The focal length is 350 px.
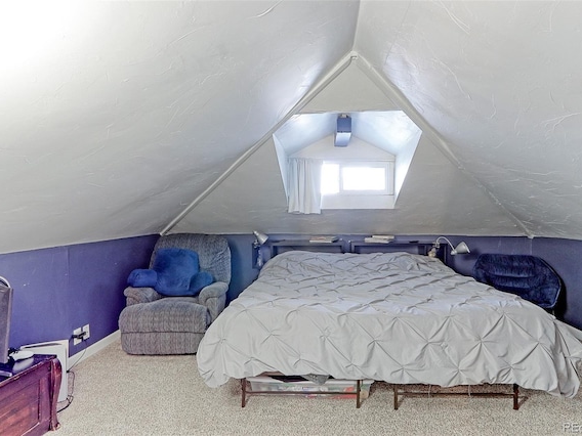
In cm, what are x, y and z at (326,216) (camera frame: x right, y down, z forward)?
(43, -2, 416)

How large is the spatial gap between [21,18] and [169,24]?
445 millimetres

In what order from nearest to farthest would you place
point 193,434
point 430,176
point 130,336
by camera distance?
1. point 193,434
2. point 130,336
3. point 430,176

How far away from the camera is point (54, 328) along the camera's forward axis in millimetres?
2659

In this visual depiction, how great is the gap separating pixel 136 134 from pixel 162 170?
687mm

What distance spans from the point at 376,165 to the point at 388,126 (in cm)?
76

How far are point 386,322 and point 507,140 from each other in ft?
4.51

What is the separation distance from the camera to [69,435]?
195cm

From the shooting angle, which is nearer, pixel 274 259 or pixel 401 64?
pixel 401 64

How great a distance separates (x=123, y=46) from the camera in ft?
3.93

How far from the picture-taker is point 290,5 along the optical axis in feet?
4.83

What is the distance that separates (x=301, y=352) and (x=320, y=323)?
0.20 metres

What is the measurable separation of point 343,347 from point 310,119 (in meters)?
2.10

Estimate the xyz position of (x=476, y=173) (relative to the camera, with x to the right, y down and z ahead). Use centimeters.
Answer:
(171, -41, 314)

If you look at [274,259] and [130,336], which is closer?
[130,336]

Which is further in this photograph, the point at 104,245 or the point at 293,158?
the point at 293,158

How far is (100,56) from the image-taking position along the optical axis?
1.19 meters

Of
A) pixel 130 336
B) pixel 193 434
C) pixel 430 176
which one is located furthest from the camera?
pixel 430 176

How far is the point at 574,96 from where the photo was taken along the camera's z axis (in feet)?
4.60

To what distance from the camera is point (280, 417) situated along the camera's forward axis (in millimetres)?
2069

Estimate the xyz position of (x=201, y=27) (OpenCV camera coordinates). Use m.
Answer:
(-0.34, -0.72, 1.32)

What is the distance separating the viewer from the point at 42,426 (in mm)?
1939

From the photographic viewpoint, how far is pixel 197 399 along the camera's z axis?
228 cm
